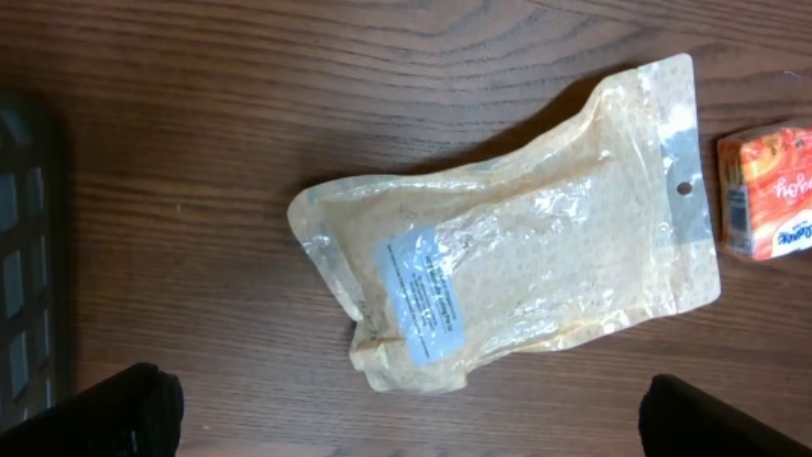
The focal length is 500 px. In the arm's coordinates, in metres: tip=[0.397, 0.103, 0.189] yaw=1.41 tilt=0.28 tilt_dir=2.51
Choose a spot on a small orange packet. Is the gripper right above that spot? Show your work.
Small orange packet: pixel (773, 157)
Where the gripper would land: (363, 219)
Error right in the image: about 0.234 m
Error up in the image: about 0.032 m
Image right, in the arm's axes = (cos(yaw), sin(yaw)) = (cos(1.41), sin(1.41)) = (0.160, 0.987)
Image up, in the arm's axes = (-sin(yaw), cos(yaw)) = (-0.987, 0.160)
Move = error right * image right + error up * image up = 0.234 * (0.160, 0.987) + 0.032 * (-0.987, 0.160) = (0.006, 0.236) m
New position = tip + move = (0.397, 0.103) + (0.006, 0.236) = (0.403, 0.339) m
Length of the move = sqrt(0.006^2 + 0.236^2) = 0.236 m
Lined up (within 0.02 m)? 0.236 >= 0.02, so no
